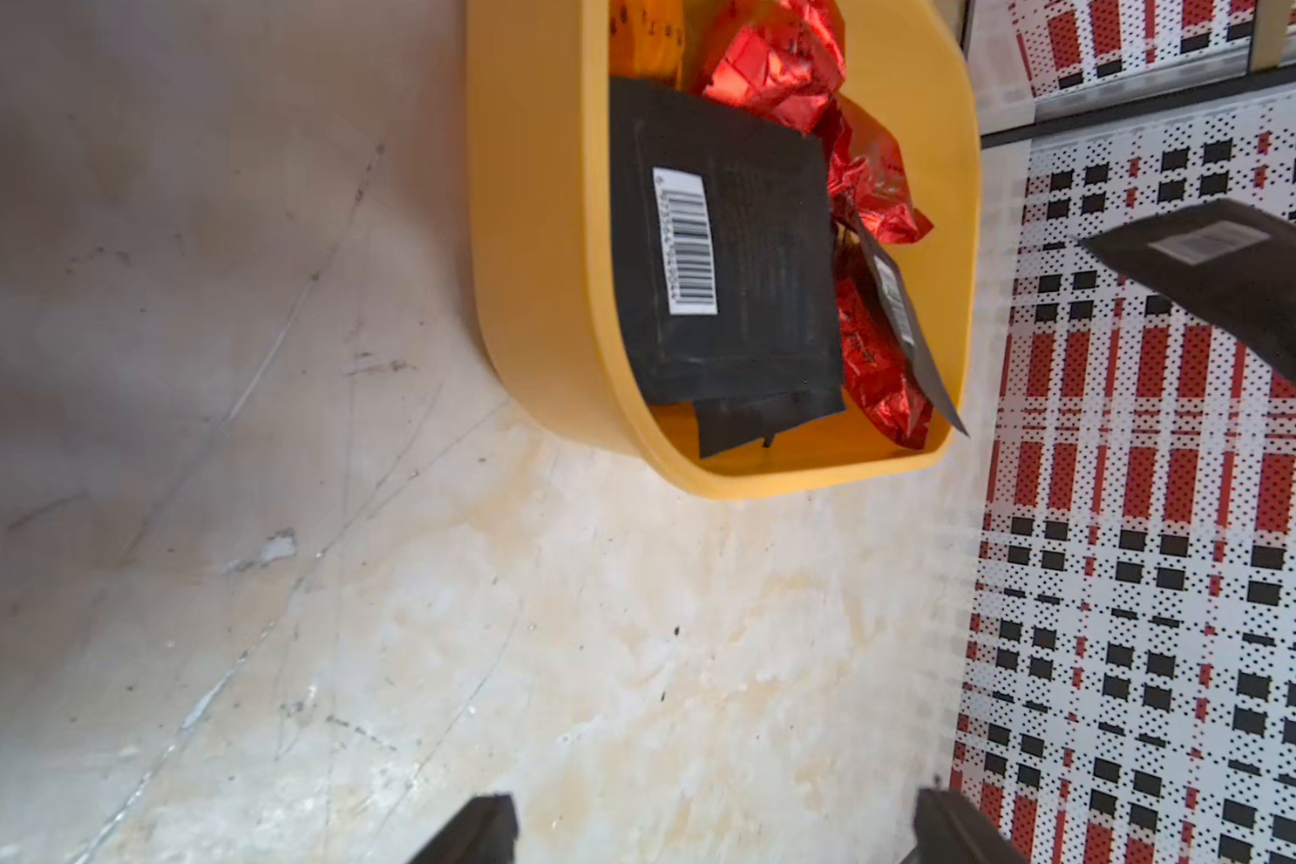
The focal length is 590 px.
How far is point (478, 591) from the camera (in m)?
0.169
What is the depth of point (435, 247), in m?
0.150
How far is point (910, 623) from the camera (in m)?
0.465
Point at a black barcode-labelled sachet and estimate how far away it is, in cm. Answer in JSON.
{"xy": [683, 211], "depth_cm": 16.1}
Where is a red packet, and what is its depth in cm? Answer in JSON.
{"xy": [770, 51], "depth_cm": 17.4}
